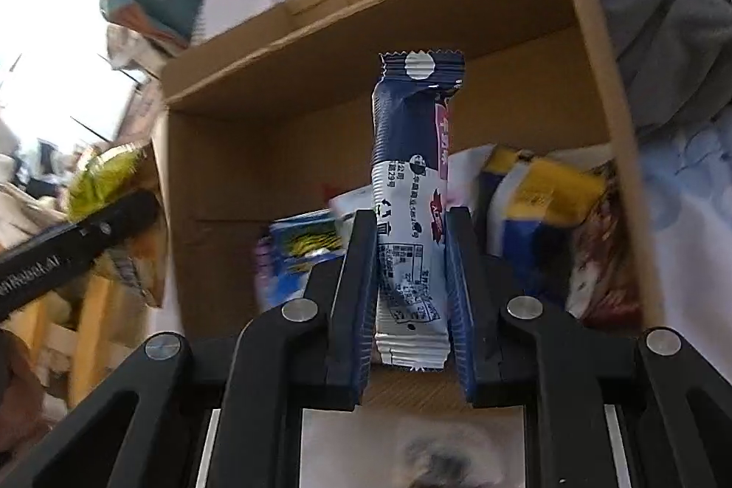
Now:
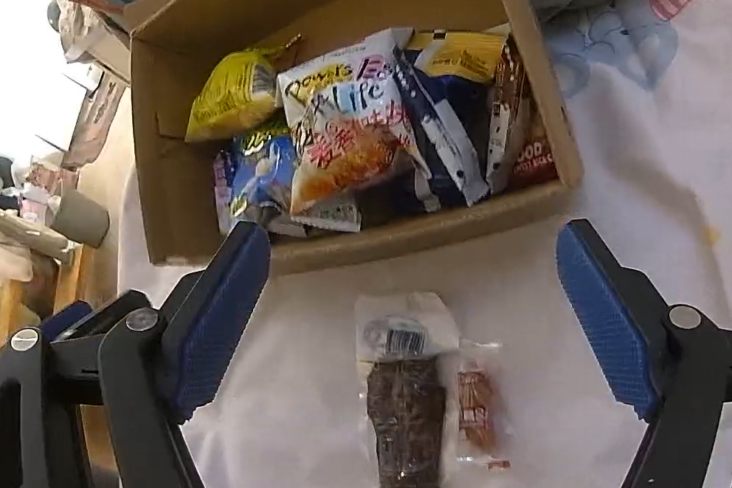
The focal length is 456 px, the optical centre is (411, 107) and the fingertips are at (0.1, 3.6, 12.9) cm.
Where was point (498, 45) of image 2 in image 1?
[595, 186]
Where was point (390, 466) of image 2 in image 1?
out of view
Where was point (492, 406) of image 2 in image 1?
out of view
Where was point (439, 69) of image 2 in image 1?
[523, 211]
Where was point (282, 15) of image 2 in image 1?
[342, 93]
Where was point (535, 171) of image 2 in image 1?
[610, 317]
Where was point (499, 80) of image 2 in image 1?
[589, 227]
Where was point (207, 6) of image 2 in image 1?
[256, 82]
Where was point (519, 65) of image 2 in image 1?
[618, 219]
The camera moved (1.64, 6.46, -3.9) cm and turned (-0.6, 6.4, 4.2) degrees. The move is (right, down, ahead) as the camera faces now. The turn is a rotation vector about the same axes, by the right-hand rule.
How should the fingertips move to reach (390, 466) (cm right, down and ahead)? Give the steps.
Same point in image 1: out of view, so can't triangulate
Depth by eye: about 19.8 cm
Right of the camera: about -1.2 cm
Down from the camera: about 20.2 cm
From the fingertips = (right, down, depth) - fingertips = (-1.2, 20.2, 19.8) - (0.1, 3.6, 12.9) = (-1.3, 16.6, 6.9) cm
Between the fingers? no
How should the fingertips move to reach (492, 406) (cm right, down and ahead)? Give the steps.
Same point in image 1: out of view, so can't triangulate
Depth by eye: about 20.1 cm
Right of the camera: about 4.3 cm
Down from the camera: about 15.9 cm
From the fingertips = (right, down, depth) - fingertips = (4.3, 15.9, 20.1) - (0.1, 3.6, 12.9) = (4.2, 12.3, 7.2) cm
Between the fingers? no
